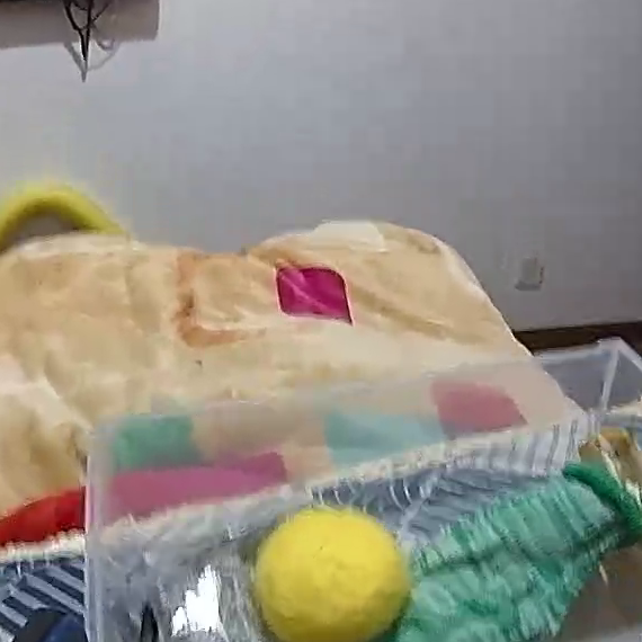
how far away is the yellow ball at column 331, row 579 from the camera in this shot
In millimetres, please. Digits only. 201
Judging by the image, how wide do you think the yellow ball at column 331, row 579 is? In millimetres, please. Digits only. 49
